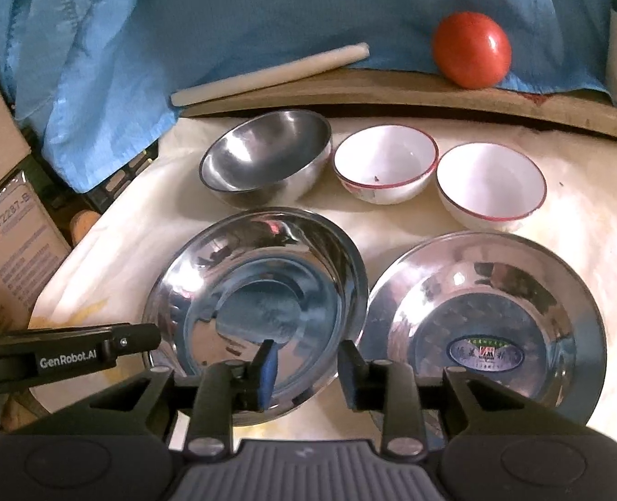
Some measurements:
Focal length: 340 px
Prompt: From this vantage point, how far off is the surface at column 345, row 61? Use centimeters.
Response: 30.9

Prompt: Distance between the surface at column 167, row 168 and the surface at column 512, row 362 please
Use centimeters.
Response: 40.2

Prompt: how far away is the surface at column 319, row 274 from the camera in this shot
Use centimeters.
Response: 23.5

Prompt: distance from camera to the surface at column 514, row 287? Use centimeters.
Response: 19.2

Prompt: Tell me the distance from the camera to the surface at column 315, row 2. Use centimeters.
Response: 28.2

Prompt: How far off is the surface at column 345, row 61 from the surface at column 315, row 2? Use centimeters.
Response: 7.3

